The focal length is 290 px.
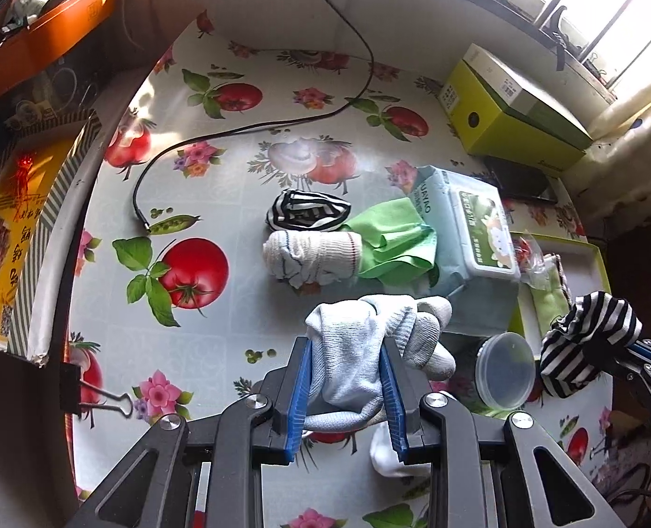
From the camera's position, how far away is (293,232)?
23.0 cm

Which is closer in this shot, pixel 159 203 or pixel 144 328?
pixel 144 328

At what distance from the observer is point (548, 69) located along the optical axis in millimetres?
335

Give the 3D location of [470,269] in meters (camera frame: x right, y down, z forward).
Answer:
(0.121, 0.004, 0.220)

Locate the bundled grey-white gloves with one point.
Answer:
[368, 348]

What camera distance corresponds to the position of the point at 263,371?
0.224m

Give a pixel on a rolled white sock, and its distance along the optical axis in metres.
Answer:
[311, 256], 0.222 metres

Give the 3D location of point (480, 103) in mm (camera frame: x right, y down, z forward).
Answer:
(222, -239, 330)

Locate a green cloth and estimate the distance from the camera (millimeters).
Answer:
[391, 245], 238 millimeters

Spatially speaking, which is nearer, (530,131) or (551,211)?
(530,131)

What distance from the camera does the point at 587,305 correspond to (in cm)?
11.2

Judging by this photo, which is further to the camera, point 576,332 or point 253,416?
point 576,332

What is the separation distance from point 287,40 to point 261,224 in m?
0.352

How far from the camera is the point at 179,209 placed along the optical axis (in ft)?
0.857

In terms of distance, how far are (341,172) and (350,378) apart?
0.831 ft

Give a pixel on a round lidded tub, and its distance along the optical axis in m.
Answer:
(506, 371), 0.200 m

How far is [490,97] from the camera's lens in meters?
0.307

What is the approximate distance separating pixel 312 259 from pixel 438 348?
0.397 feet

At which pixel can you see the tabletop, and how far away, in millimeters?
[232, 333], 230 millimeters

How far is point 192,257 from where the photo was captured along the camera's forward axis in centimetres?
24.7

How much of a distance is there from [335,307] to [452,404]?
6.5 cm

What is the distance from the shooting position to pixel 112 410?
0.592ft
